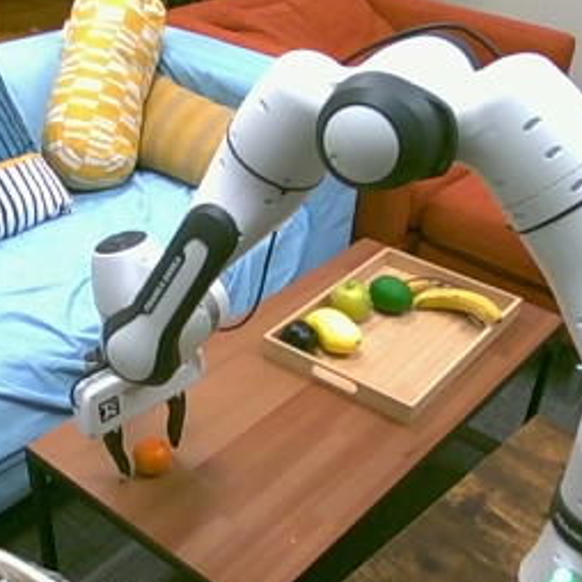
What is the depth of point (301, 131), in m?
0.883
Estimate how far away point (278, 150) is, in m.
0.899
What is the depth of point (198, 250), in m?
0.954
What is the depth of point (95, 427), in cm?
118.9
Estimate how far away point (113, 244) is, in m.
1.117
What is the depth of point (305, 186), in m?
0.935
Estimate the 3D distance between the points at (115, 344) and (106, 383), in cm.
14.7
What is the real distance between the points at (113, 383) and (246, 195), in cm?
36.3
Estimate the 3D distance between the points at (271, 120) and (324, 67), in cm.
7.0
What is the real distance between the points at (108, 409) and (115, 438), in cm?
5.8
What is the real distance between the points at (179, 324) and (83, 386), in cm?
22.7
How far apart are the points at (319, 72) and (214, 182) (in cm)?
15.8
